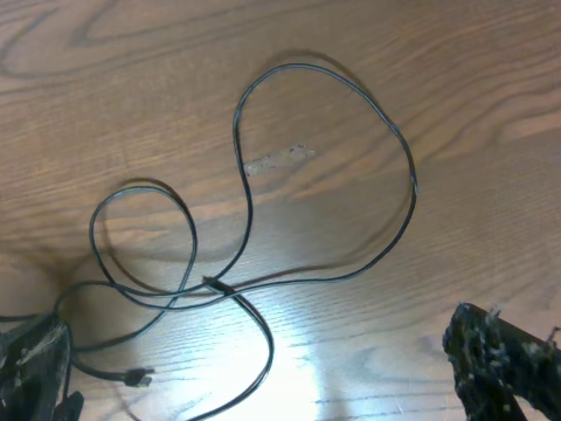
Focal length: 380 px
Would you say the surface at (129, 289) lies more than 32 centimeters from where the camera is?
Yes.
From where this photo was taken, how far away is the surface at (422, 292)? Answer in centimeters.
41.9 centimeters.
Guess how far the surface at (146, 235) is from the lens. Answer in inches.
17.0 inches.
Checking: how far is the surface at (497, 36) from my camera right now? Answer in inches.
15.9 inches.
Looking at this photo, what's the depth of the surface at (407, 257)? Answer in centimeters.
41.8 centimeters.
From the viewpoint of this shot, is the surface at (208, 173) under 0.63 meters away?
Yes.
